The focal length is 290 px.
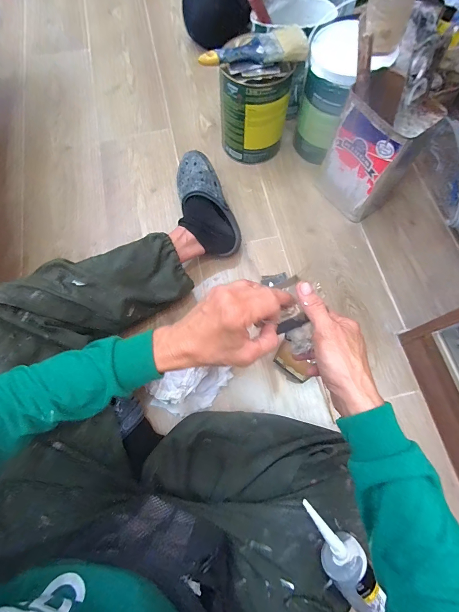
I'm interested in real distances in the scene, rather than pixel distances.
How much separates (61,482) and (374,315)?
618mm

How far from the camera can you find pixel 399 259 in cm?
66.2

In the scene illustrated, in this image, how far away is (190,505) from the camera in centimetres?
43.6

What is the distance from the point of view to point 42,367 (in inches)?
12.01

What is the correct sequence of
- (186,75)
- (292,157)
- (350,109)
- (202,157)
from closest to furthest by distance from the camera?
(350,109) < (202,157) < (292,157) < (186,75)

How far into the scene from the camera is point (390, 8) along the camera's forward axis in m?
0.525

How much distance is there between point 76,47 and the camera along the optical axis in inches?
36.68

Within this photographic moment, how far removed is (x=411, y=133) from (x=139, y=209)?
1.916 feet

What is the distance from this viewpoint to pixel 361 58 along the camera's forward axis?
0.497 metres

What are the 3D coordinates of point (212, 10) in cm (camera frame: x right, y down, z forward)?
(-4.8, -81.1, 80.5)

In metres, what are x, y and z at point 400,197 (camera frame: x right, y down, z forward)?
(0.430, -0.272, 0.735)

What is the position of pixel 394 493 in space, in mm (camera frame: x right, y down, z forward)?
(135, 154, 240)

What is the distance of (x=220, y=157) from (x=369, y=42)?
0.401 metres

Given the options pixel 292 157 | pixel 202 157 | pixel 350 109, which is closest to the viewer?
pixel 350 109

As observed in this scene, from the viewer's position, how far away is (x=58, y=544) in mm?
360

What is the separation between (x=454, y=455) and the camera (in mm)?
549

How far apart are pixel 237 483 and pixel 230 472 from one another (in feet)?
0.061

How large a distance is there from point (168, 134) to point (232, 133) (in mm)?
208

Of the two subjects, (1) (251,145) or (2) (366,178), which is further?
(1) (251,145)

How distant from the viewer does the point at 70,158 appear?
2.555 ft

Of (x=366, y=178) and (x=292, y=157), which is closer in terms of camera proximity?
(x=366, y=178)

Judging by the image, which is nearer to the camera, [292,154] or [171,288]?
[171,288]

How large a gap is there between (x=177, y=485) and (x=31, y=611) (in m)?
0.243
